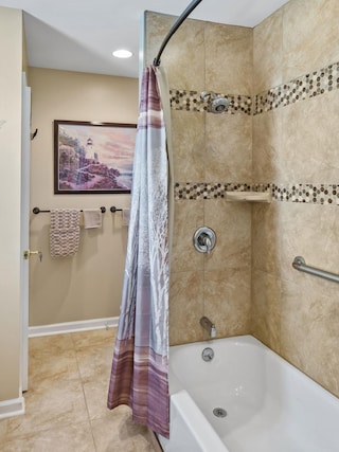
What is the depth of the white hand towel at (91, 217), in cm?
331.8
